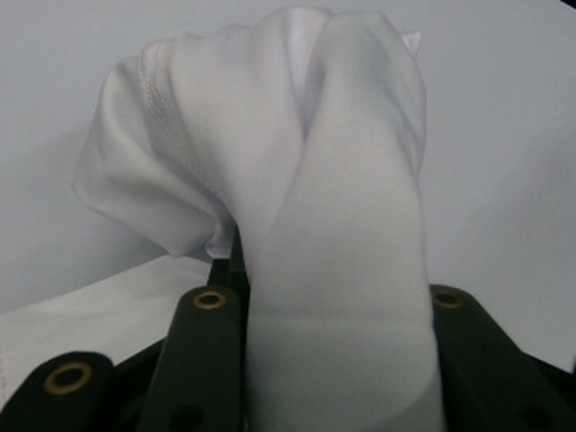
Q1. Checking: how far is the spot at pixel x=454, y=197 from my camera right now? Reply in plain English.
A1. The depth is 19.1 centimeters.

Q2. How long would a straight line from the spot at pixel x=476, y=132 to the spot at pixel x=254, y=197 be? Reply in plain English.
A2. approx 17.9 centimeters

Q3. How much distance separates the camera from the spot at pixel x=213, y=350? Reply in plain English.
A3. Its depth is about 6.4 centimeters.

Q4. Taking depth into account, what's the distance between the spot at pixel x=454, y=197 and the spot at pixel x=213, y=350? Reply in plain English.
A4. That's roughly 15.9 centimeters.

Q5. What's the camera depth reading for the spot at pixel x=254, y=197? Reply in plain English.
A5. Maybe 7.9 centimeters.

